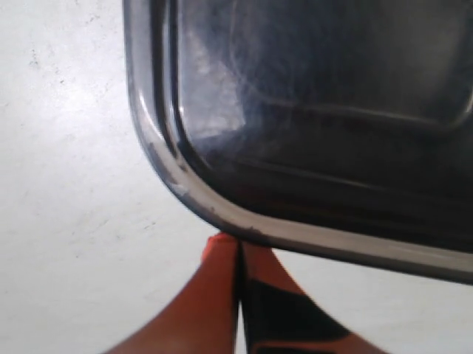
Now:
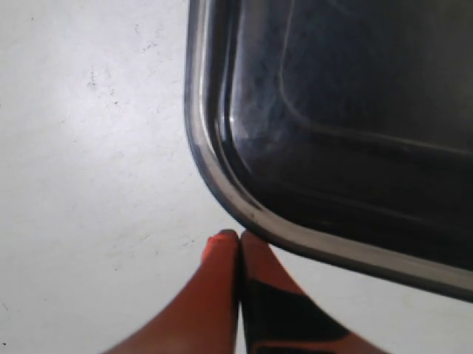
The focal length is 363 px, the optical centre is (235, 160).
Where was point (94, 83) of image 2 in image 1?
[36, 62]
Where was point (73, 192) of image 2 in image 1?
[25, 179]
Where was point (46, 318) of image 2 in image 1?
[11, 310]
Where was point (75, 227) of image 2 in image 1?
[30, 215]
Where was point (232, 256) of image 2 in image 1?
on the gripper
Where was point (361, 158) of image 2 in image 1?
[316, 129]
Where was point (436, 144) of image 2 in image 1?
[387, 112]
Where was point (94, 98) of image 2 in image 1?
[38, 77]
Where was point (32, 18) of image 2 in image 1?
out of view
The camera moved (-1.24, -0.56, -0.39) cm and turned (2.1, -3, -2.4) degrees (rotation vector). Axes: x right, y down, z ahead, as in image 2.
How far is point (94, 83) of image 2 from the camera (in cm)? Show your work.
Match in image 1: (36, 62)
Lens distortion: small
Without the rotation = (36, 62) rotated by (-2.1, 3, 2.4) degrees = (66, 71)
Shift in x = 66 - 94 = -28 px
Pixels from centre = 66 - 235 = -169 px
Depth = (focal length * move right - pixels from centre * move ahead) / shift = (363 * (-1.24) - (-169) * (-0.39)) / (-28) = (-450.12 - 65.91) / (-28) = -516.03 / (-28) = 18.4 cm
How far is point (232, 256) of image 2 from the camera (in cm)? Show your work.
Match in image 1: it moves with the camera, so can't triangulate
Depth by eye ~ 9.5 cm
